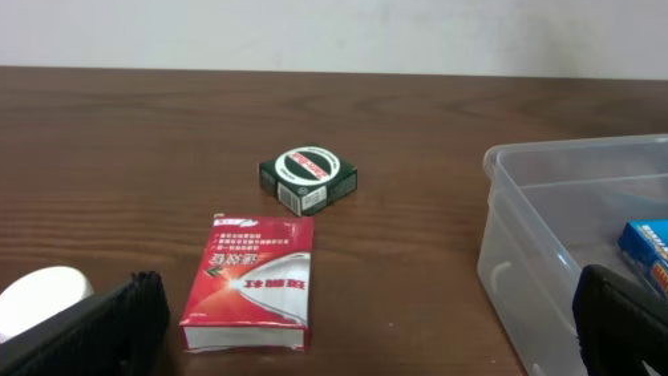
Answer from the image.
To reach the red box seen at column 249, row 296, which way would the white round cap seen at column 55, row 287 need to slide across the image, right or left? -> right
Given that the red box seen at column 249, row 296 won't move, must the container seen at column 574, row 188 go left or right to reach it? -> left
with the gripper stationary, does the dark green Zam-Buk box seen at column 308, row 177 need to move left to line up with it? -> Nope
The container seen at column 574, row 188 is the goal; which way does the white round cap seen at column 55, row 287 move relative to the camera: farther or closer? -> farther
Seen from the camera, does the dark green Zam-Buk box seen at column 308, row 177 appear closer or farther than the white round cap seen at column 55, row 287? -> farther
